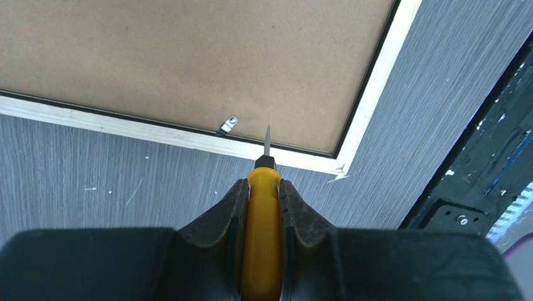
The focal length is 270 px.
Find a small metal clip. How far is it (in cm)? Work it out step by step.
Pixel: (228, 124)
Edge pixels: (219, 135), (236, 117)
Size in the image = sqrt((236 - 219)^2 + (135 - 117)^2) = 25 px
Physical size: about 2.2 cm
Depth = focal length * physical size / size in the image = 270 * 2.2 / 25 = 23.8 cm
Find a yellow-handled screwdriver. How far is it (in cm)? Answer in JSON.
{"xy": [263, 232], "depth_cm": 10.4}
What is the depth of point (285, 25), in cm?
20.0
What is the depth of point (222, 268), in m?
0.063
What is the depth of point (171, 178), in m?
0.262
